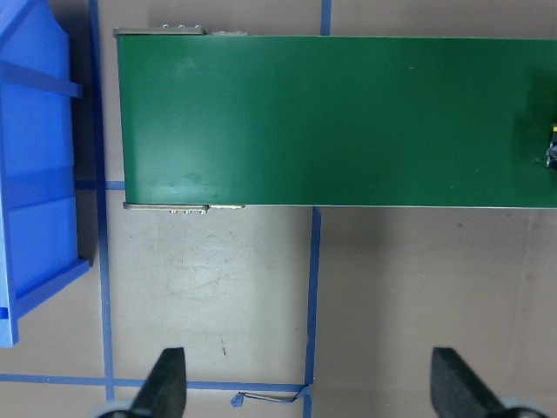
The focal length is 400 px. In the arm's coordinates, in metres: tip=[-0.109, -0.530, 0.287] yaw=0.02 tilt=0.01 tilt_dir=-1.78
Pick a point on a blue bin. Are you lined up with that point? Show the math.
Blue bin: pixel (39, 263)
Going straight down, the gripper lands at: (294, 230)
Gap right in the picture ~ -0.241 m
Gap up in the picture ~ -0.012 m
Picture right, in the arm's axes = (cos(yaw), sin(yaw)) = (cos(0.02), sin(0.02)) = (1.000, 0.020)
Picture up, in the arm's axes = (-sin(yaw), cos(yaw)) = (-0.020, 1.000)
Move = gap right * picture right + gap up * picture up = -0.241 * (1.000, 0.020) + (-0.012) * (-0.020, 1.000) = (-0.241, -0.017) m
Target = tip + move = (-0.109, -0.530) + (-0.241, -0.017) = (-0.350, -0.547) m
Distance to move = sqrt((-0.241)**2 + (-0.017)**2) = 0.242 m
Lined up (within 0.02 m)? 0.242 >= 0.02, so no
